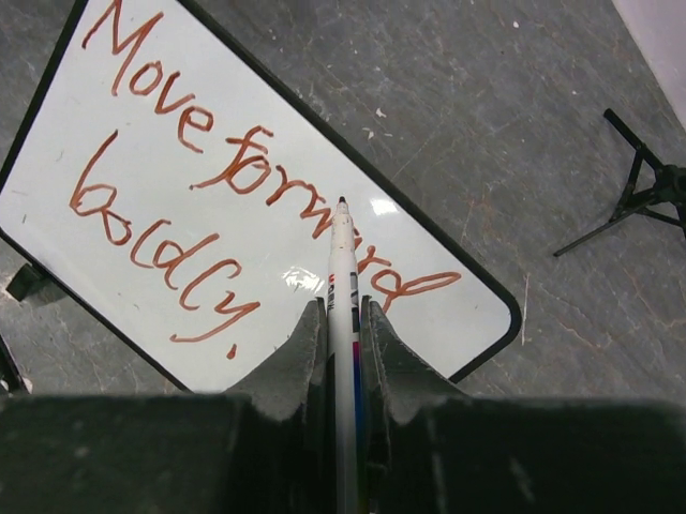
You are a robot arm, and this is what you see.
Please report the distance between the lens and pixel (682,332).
The camera is 478 mm from pixel (682,332).
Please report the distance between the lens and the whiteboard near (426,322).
The camera is 266 mm from the whiteboard near (426,322).
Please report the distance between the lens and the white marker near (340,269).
The camera is 152 mm from the white marker near (340,269).
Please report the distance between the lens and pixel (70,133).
The camera is 279 mm from pixel (70,133).
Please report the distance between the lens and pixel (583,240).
The camera is 453 mm from pixel (583,240).
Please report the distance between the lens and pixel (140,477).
The camera is 31 mm from pixel (140,477).
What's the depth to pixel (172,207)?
It's roughly 280 mm from the lens.
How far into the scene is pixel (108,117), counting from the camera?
Estimated at 269 mm.
